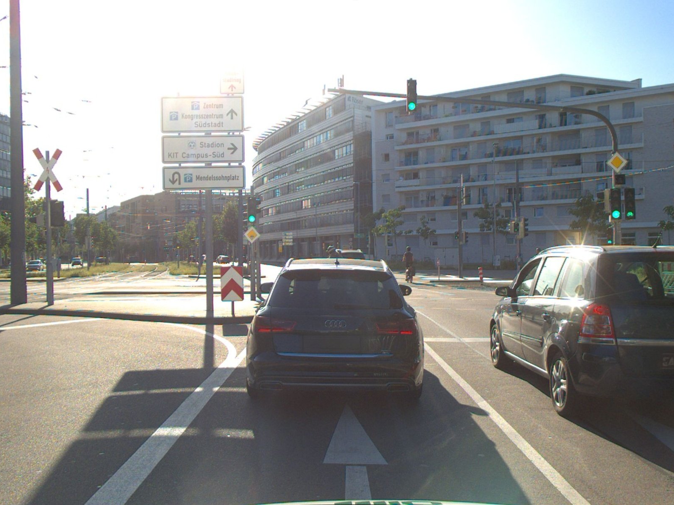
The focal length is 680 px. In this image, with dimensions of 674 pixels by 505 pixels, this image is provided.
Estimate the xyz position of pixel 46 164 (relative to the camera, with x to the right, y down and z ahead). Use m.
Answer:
(-8.63, -2.48, 20.40)

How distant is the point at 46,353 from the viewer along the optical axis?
36.2 ft

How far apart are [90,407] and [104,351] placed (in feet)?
13.6

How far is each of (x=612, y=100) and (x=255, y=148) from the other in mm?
71282

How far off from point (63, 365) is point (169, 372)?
1.98 meters

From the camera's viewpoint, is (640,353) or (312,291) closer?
(640,353)

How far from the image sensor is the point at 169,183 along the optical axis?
650 inches

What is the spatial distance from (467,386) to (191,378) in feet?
10.9

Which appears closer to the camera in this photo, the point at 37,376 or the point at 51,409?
the point at 51,409

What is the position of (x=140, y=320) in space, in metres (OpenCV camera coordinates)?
(-4.76, 1.57, 16.61)

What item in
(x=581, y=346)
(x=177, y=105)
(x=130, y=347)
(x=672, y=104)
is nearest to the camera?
(x=581, y=346)

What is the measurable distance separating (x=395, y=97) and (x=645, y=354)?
13.8 meters

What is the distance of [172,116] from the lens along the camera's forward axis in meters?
16.5

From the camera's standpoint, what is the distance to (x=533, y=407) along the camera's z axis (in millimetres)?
6889

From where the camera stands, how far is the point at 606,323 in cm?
582

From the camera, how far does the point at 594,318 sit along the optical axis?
5.94 metres

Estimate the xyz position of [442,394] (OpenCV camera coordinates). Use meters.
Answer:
(1.15, 1.48, 7.38)

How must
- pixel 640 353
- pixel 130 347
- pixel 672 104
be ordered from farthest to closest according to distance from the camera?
pixel 672 104
pixel 130 347
pixel 640 353

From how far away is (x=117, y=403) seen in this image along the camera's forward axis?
7.10 m

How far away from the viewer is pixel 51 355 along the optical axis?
10805mm

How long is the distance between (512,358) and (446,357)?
1.39 meters

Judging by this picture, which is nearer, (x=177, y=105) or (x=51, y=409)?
(x=51, y=409)

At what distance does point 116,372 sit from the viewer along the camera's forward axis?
30.0ft
